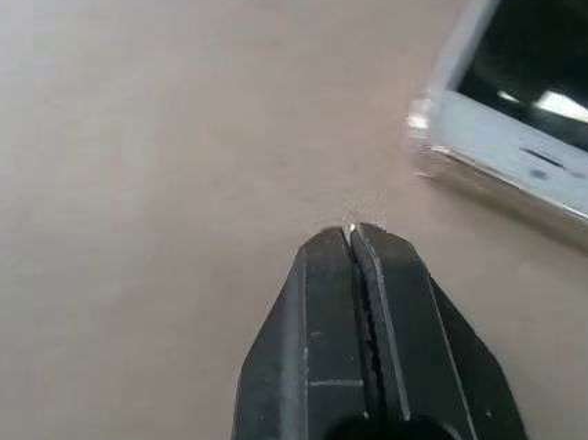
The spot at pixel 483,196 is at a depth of 4.8 inches.
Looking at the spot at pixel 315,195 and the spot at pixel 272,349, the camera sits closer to the spot at pixel 272,349.
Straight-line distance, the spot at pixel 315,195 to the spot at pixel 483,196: 1.5 inches.
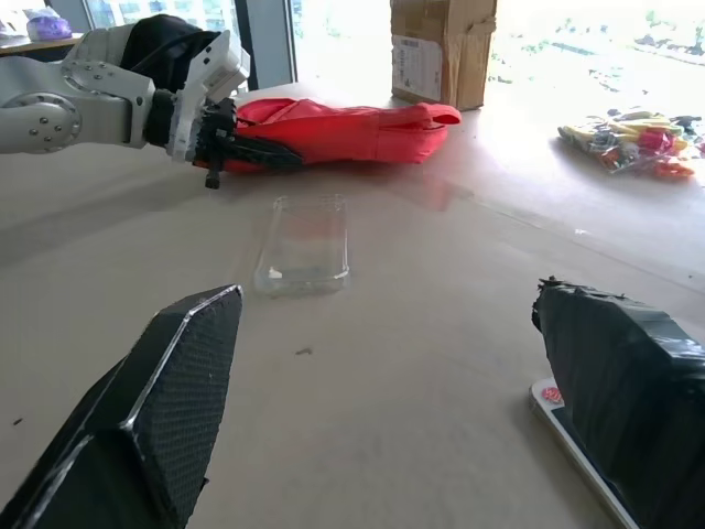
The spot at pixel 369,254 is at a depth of 11.8 inches.
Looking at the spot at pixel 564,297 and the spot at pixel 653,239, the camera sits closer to the spot at pixel 564,297.
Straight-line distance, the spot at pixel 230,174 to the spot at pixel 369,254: 7.9 inches.
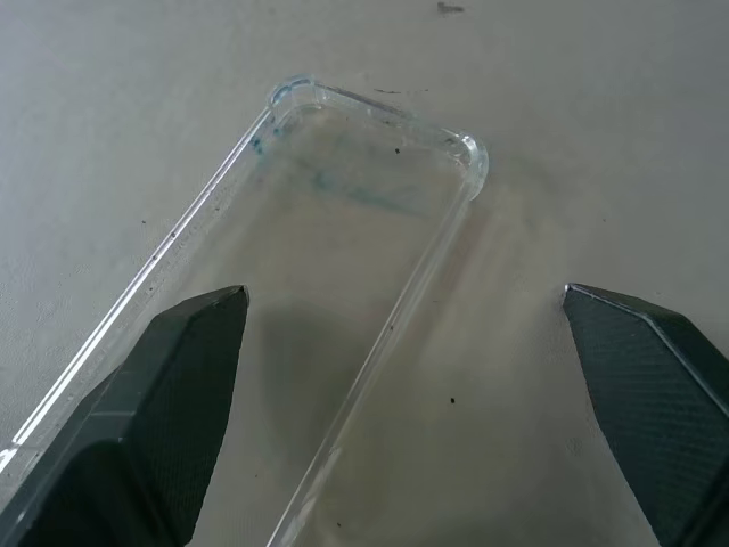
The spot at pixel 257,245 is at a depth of 4.5 inches.
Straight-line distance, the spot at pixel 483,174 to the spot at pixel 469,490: 2.9 inches.
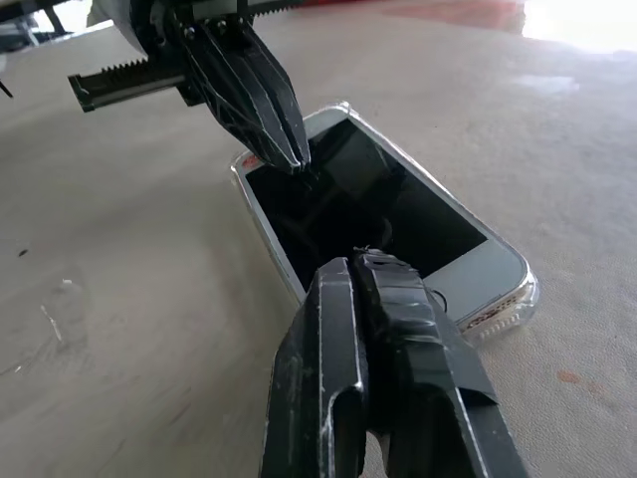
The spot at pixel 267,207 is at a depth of 5.0 inches.
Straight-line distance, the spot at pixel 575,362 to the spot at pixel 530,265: 1.1 inches.
